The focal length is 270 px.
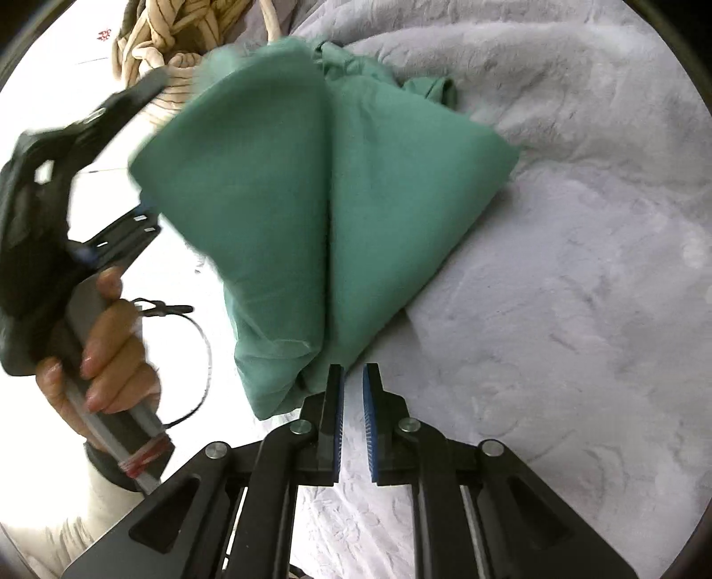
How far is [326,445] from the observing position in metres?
0.070

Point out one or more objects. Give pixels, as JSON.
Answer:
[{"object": "blanket", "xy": [579, 267]}]

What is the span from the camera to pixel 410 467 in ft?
0.194

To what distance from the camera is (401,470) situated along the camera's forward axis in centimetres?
6.0
